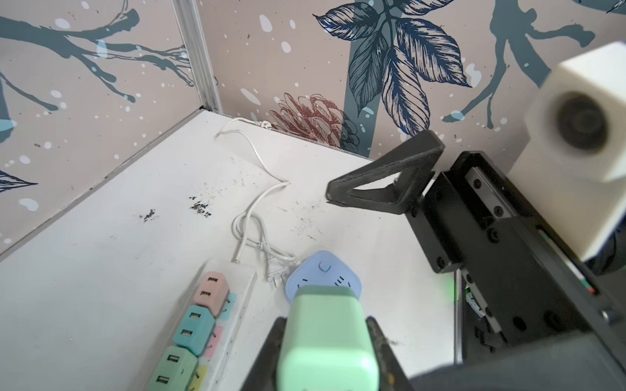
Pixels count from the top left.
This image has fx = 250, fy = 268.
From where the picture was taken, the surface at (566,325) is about 10.0 cm away.
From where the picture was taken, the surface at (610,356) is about 8.5 cm away.
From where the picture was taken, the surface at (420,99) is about 52.2 cm away.
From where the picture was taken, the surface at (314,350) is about 6.3 cm away.
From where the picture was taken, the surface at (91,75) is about 50.3 cm away.
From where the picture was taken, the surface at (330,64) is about 54.8 cm away.
